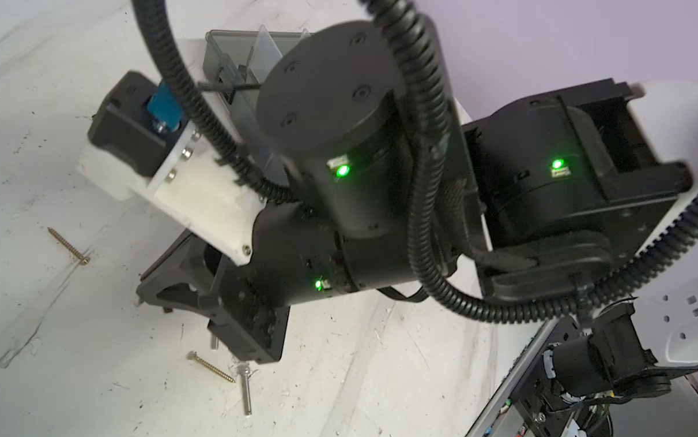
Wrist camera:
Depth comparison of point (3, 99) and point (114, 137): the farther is point (3, 99).
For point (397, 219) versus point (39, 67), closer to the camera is point (397, 219).
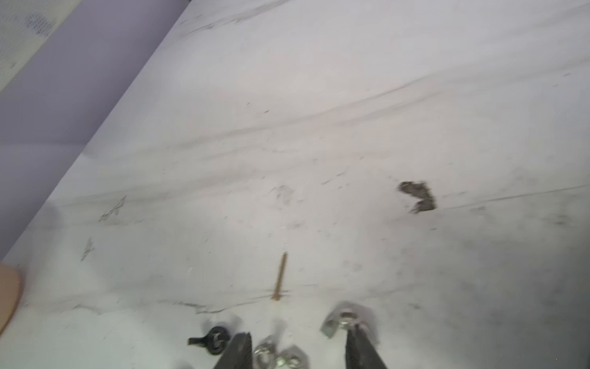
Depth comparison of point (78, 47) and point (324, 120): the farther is point (78, 47).
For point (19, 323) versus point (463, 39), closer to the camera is point (463, 39).
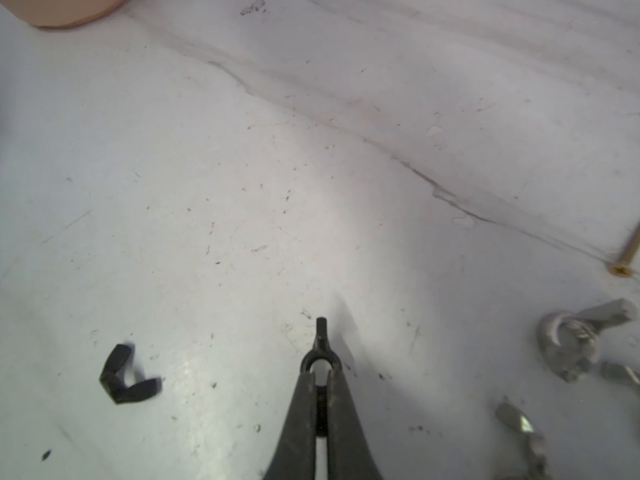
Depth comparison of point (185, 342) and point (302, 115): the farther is point (302, 115).
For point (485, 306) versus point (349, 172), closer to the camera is point (485, 306).
